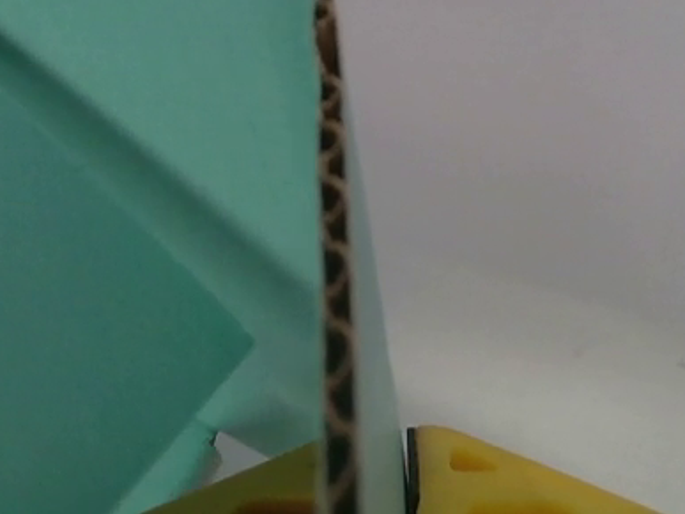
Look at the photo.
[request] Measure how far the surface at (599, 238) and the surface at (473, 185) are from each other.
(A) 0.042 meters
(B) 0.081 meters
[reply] (A) 0.042 meters
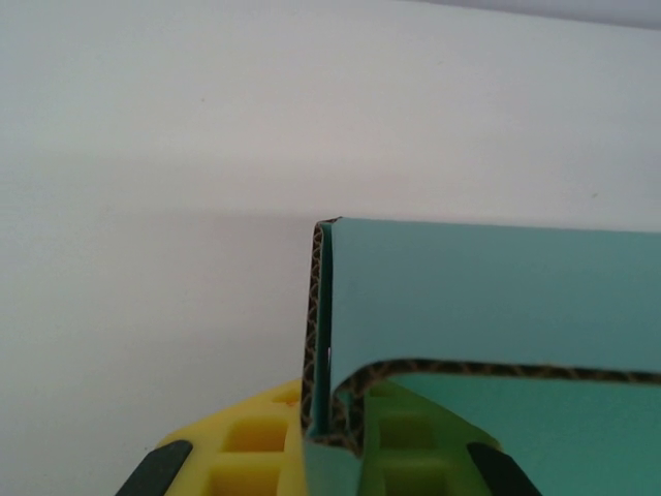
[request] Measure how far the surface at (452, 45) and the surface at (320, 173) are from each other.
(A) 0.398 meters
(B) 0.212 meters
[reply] (B) 0.212 meters
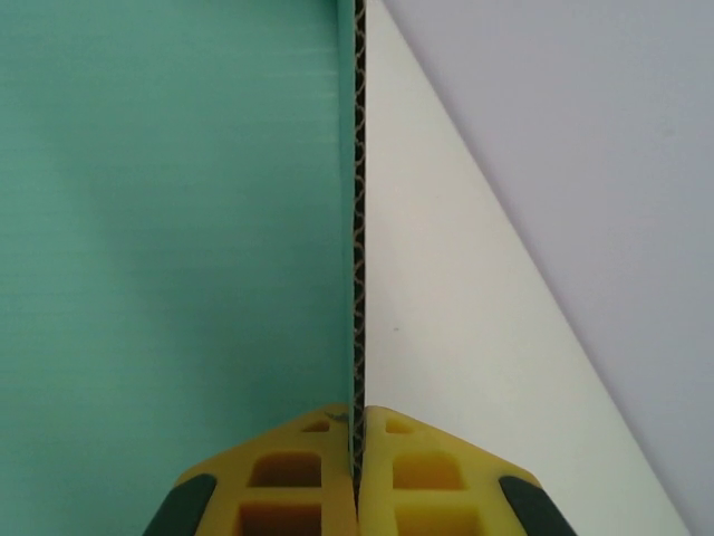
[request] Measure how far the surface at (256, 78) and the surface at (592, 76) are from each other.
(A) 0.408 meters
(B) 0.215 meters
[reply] (A) 0.408 meters
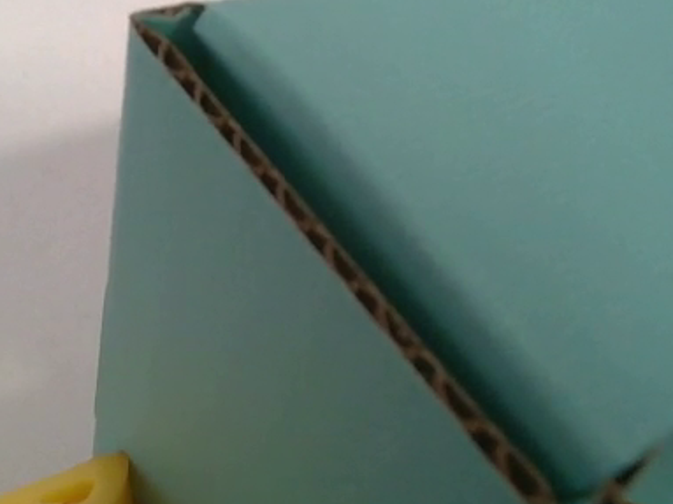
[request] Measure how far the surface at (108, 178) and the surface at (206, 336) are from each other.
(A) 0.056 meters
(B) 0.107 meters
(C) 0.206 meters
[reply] (B) 0.107 meters
